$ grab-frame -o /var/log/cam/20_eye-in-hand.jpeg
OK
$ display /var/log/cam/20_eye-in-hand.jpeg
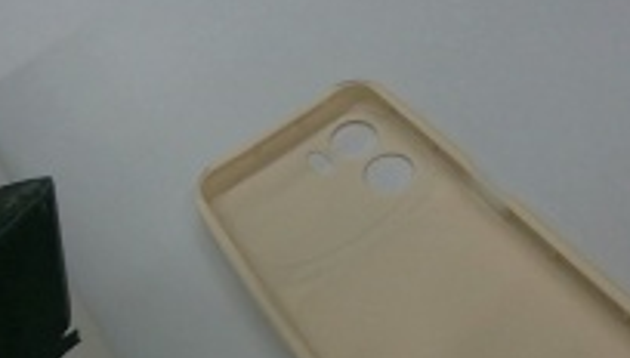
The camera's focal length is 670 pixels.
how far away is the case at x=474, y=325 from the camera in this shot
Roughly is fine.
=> 0.19 metres
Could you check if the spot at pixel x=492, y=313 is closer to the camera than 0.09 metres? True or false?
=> false
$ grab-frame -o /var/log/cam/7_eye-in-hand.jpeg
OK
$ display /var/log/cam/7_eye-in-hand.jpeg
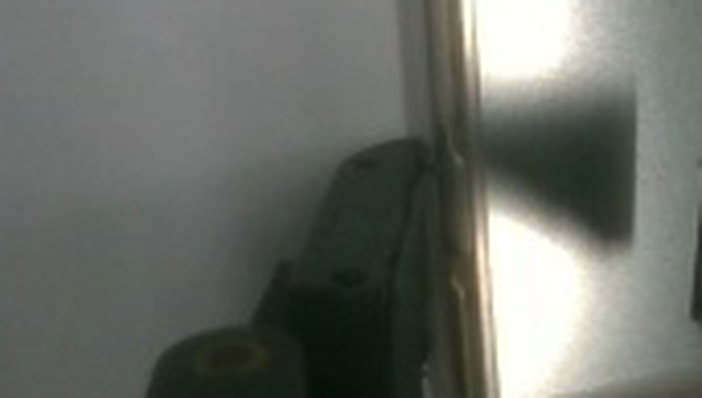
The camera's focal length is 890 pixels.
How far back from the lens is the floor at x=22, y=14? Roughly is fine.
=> 0.09 metres
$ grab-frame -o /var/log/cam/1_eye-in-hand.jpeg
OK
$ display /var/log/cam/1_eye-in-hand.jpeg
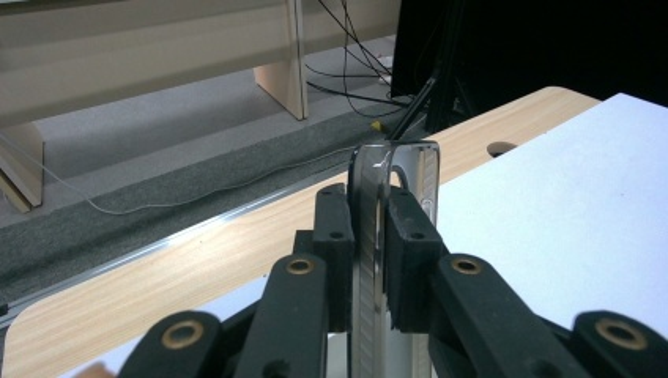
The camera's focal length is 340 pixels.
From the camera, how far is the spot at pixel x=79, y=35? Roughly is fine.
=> 1.12 metres
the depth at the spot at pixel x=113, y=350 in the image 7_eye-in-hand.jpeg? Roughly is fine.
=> 0.11 metres
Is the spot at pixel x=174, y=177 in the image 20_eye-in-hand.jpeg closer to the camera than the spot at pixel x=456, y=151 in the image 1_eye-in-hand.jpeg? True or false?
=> true
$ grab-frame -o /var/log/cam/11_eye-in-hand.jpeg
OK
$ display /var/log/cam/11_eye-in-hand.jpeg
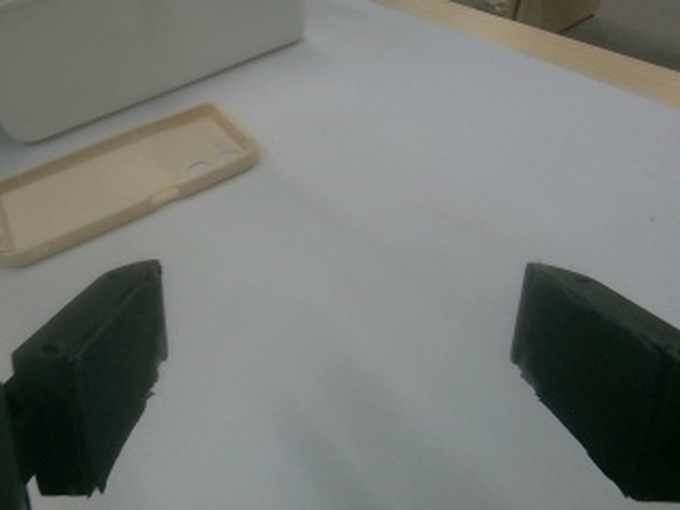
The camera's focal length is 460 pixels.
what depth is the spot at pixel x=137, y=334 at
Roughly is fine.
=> 0.08 metres
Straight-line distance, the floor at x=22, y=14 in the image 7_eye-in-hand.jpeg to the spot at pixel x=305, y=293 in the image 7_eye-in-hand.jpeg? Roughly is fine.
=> 0.05 metres
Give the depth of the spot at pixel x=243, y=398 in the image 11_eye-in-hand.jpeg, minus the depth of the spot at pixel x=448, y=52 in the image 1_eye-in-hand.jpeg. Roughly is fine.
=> -1.18 metres
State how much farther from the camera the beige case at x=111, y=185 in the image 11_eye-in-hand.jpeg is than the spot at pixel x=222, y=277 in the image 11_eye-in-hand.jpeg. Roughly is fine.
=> 0.05 metres
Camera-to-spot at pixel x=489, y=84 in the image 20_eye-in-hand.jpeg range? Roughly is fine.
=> 0.25 metres
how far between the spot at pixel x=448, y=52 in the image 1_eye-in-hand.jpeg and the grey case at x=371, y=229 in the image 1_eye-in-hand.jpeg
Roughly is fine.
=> 1.46 metres
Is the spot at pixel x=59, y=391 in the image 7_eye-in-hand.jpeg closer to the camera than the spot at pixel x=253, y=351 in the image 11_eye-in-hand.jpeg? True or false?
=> true
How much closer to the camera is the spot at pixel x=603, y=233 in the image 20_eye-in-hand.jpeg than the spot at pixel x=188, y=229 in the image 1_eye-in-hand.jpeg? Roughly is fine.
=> 1.04 metres
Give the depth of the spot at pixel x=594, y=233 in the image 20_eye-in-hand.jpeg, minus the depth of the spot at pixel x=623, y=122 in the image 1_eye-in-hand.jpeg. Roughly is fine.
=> -0.26 metres
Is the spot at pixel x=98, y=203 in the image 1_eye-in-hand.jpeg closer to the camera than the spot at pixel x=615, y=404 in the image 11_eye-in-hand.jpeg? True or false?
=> false
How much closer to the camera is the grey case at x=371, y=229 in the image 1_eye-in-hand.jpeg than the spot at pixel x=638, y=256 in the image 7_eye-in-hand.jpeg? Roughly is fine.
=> 0.02 metres
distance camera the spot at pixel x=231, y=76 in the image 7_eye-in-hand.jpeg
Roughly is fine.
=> 0.10 metres
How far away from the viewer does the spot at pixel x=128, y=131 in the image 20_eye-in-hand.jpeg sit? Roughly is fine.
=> 0.27 metres
